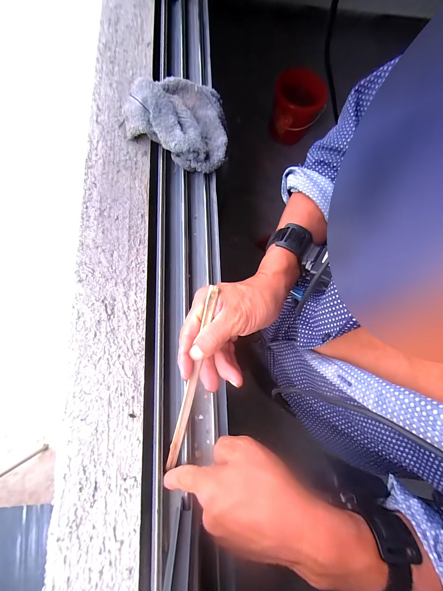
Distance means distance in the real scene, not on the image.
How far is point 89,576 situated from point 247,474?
0.24 meters

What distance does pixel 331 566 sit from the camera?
0.18 m

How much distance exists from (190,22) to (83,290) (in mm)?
605

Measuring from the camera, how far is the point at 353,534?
0.18 m

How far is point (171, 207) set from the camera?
1.246 feet

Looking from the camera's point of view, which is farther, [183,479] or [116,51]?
[116,51]

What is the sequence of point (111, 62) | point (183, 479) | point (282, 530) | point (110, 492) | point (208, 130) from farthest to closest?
point (111, 62) > point (208, 130) > point (110, 492) > point (183, 479) > point (282, 530)

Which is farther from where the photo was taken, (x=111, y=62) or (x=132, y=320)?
(x=111, y=62)

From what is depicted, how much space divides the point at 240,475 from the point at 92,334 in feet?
0.81

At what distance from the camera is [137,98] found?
34.5 cm

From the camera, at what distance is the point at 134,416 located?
0.30m

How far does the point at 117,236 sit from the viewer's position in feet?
1.19

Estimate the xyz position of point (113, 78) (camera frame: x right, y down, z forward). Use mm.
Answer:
(-199, -397, 437)

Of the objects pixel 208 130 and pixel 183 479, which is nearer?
pixel 183 479

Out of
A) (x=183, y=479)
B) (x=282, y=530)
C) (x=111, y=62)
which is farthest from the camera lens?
(x=111, y=62)

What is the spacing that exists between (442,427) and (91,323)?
1.204ft

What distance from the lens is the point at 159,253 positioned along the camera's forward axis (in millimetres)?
365

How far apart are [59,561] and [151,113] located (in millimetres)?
565

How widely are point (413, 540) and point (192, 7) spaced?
88.1 cm

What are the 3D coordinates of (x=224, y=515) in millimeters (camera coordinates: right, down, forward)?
(3, 187, 202)

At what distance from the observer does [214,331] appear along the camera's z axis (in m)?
0.24

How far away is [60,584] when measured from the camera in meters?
0.26

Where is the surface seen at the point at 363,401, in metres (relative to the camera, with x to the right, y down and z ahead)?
(0.124, 0.092, 0.209)
